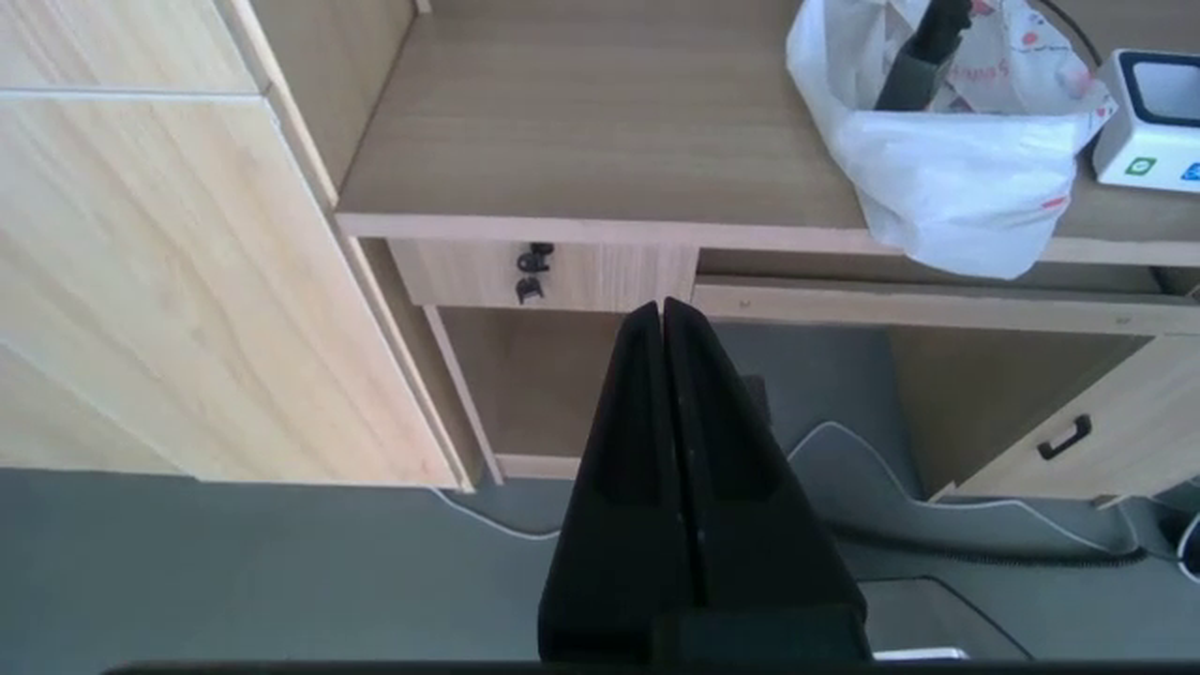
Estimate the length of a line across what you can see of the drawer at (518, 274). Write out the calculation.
Real span ≈ 29.8 cm
Edge pixels: (399, 272), (691, 279)
Span in pixels = √((691 - 399)² + (279 - 272)²) = 292 px
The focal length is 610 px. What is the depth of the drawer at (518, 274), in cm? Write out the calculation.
Distance from the camera = focal length × real span / span in pixels = 610 × 29.8 / 292 = 62.3 cm
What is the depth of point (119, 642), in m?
1.01
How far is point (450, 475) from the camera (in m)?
1.02
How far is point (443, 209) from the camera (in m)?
0.54
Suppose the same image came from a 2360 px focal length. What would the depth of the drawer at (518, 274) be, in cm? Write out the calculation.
Distance from the camera = focal length × real span / span in pixels = 2360 × 29.8 / 292 = 240.8 cm
